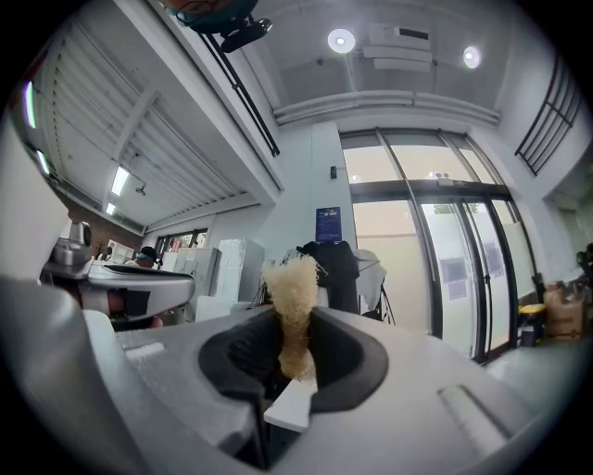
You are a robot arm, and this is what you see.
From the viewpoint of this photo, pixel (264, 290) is 134.1 centimeters away.
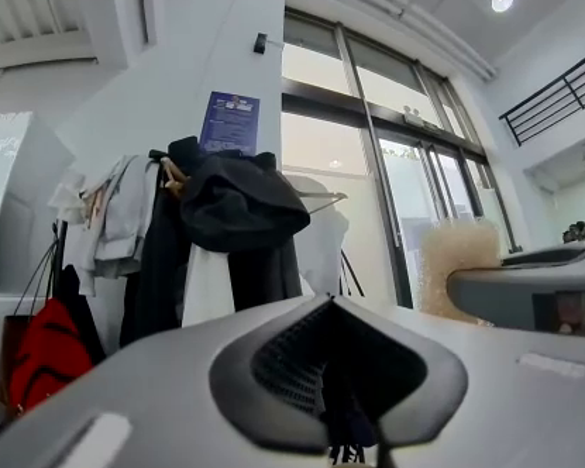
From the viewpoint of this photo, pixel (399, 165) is 193.3 centimeters away.
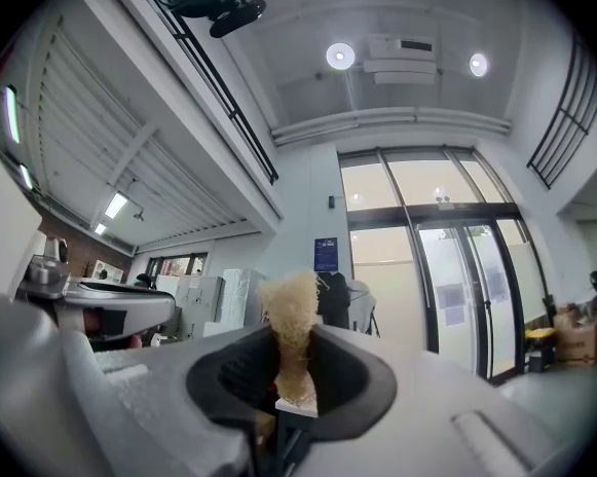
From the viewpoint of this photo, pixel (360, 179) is 290.8 centimeters away.
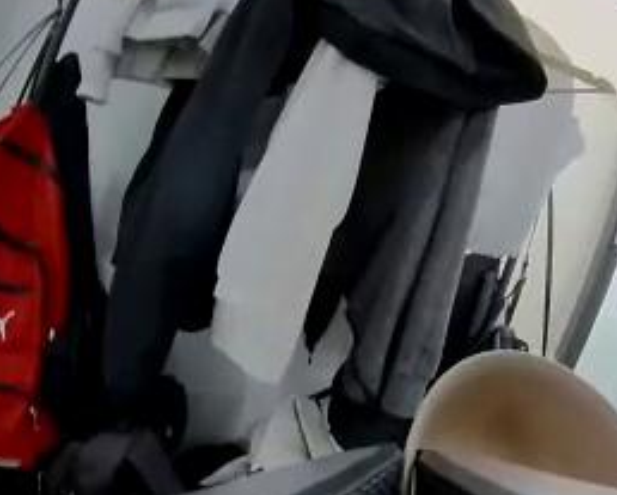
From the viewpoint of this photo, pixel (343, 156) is 47.1 centimeters away.
